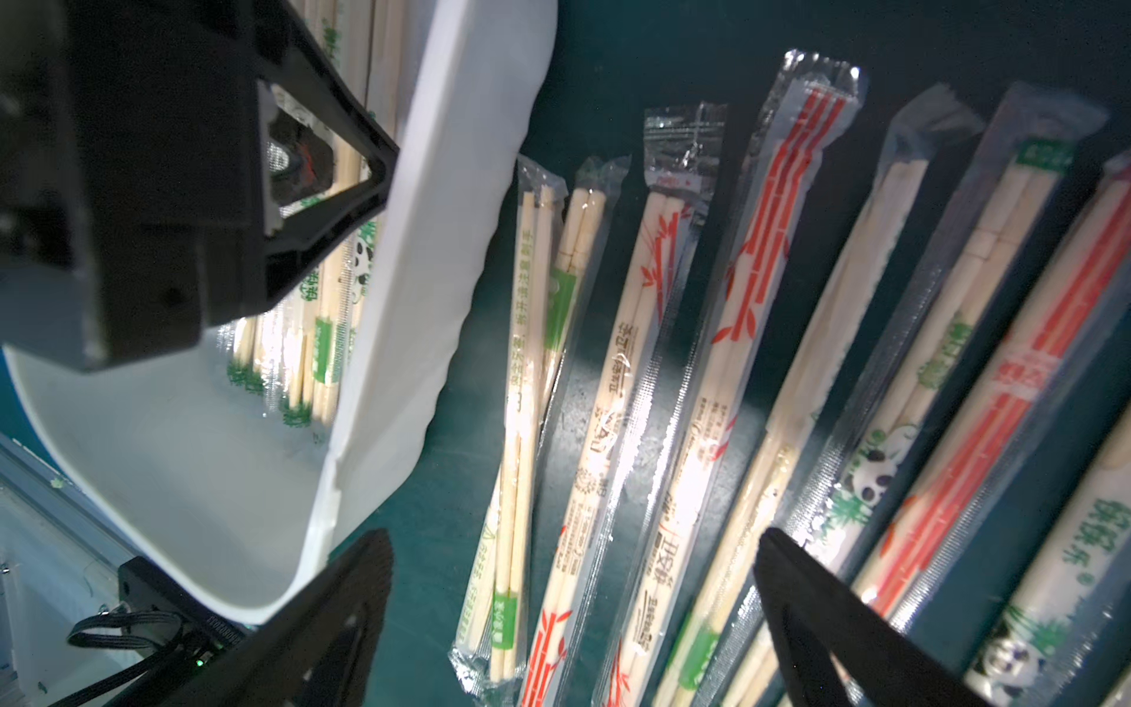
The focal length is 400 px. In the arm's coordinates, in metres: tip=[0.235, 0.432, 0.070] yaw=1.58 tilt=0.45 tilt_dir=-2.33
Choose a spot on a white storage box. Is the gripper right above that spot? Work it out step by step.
White storage box: at (218, 496)
Where the gripper would land: (614, 461)
Offset right in the picture ≈ -0.152 m
Offset up in the picture ≈ -0.021 m
Picture right, in the arm's axes = (cos(yaw), sin(yaw)) = (cos(1.58), sin(1.58)) = (-0.009, 1.000)
Picture up, in the arm's axes = (-sin(yaw), cos(yaw)) = (-1.000, -0.009)
Move = offset right × picture right + offset up × picture up = -0.152 × (-0.009, 1.000) + (-0.021) × (-1.000, -0.009) = (0.022, -0.152) m
New position = tip + move = (0.235, 0.432) + (0.022, -0.152) = (0.257, 0.280) m
Length of the move = √(0.022² + (-0.152)²) = 0.154 m
Lined up (within 0.02 m)? 0.154 ≥ 0.02, so no
